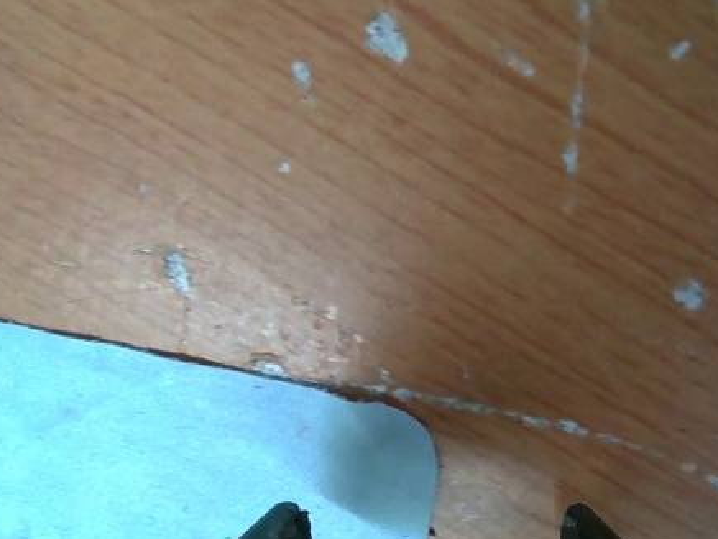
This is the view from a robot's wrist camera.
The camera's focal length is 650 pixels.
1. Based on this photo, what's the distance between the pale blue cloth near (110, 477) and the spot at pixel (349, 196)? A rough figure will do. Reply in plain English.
Around 0.07 meters.
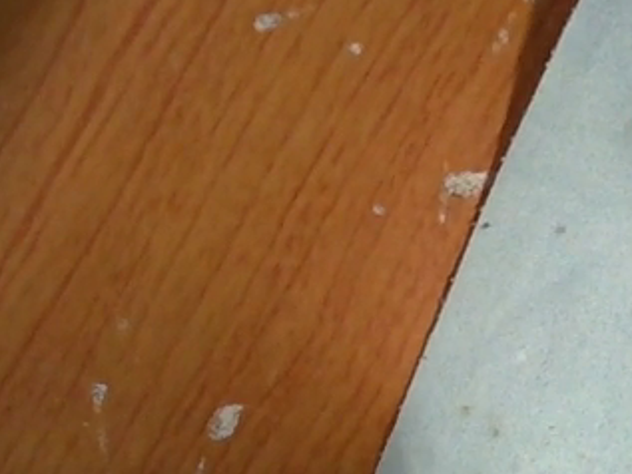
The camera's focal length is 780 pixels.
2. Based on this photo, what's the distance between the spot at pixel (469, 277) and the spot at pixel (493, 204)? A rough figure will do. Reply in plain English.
Around 0.01 meters.
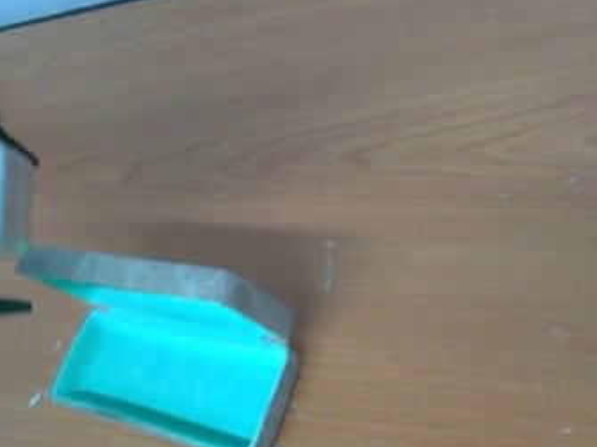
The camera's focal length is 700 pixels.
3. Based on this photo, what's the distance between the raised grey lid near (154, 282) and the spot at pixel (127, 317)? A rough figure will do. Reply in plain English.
Around 0.11 meters.
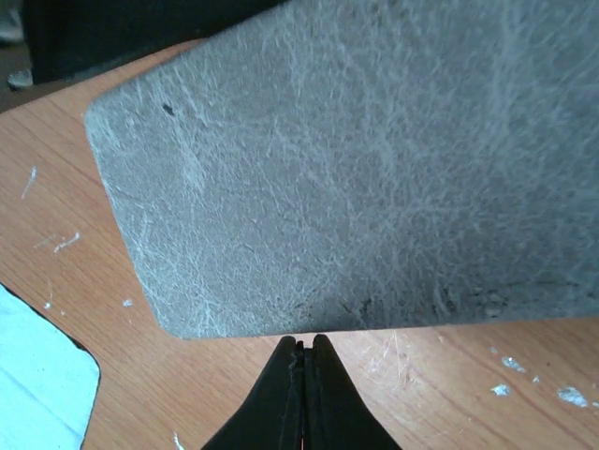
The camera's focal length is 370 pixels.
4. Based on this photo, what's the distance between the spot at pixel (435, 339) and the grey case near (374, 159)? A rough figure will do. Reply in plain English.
Around 0.07 meters.
